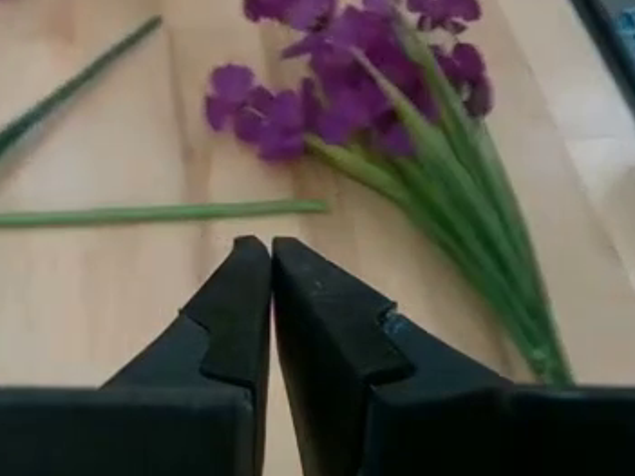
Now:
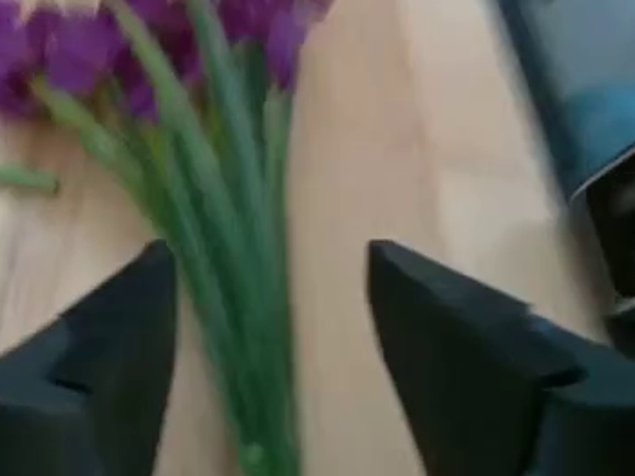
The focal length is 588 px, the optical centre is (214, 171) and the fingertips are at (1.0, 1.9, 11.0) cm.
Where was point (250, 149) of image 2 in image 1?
[485, 166]
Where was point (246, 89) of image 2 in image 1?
[470, 119]
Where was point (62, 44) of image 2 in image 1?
[332, 110]
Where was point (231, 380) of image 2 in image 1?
[514, 313]
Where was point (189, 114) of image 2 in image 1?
[446, 149]
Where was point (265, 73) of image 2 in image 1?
[474, 104]
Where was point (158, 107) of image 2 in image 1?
[415, 146]
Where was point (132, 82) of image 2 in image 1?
[387, 130]
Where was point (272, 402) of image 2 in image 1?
[544, 322]
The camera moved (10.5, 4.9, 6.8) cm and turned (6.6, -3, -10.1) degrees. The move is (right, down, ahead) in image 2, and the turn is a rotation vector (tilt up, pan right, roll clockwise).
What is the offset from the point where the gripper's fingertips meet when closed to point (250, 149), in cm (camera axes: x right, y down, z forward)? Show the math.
Same point in image 1: (485, 166)
Lens distortion: small
Without the rotation = (485, 166) rotated by (-6.6, 3, 10.1) degrees = (517, 287)
Shift in x = 517 - 250 = 267 px
Pixels from centre = 517 - 214 = 303 px
Depth = (focal length * move right - pixels from centre * move ahead) / shift = (588 * 10.5 - 303 * 6.8) / 267 = (6174 - 2060.4) / 267 = 4113.6 / 267 = 15.4 cm
Right of the camera = (x - centre x) * depth / focal length = (250 - 214) * 15.4 / 588 = 0.9 cm
Down from the camera = (y - centre y) * depth / focal length = (149 - 171) * 15.4 / 588 = -0.6 cm
From the fingertips = (right, down, depth) - fingertips = (0.9, -0.6, 15.4) - (1.0, 1.9, 11.0) = (-0.1, -2.5, 4.4) cm
Between the fingers? no
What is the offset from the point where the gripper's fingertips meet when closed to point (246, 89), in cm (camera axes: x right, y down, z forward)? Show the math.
Same point in image 1: (470, 119)
Lens distortion: small
Without the rotation = (470, 119) rotated by (-6.6, 3, 10.1) degrees = (507, 236)
Shift in x = 507 - 246 = 261 px
Pixels from centre = 507 - 214 = 293 px
Depth = (focal length * move right - pixels from centre * move ahead) / shift = (588 * 10.5 - 293 * 6.8) / 261 = (6174 - 1992.4) / 261 = 4181.6 / 261 = 16.0 cm
Right of the camera = (x - centre x) * depth / focal length = (246 - 214) * 16.0 / 588 = 0.9 cm
Down from the camera = (y - centre y) * depth / focal length = (89 - 171) * 16.0 / 588 = -2.2 cm
From the fingertips = (right, down, depth) - fingertips = (0.9, -2.2, 16.0) - (1.0, 1.9, 11.0) = (-0.1, -4.1, 5.0) cm
Between the fingers? no
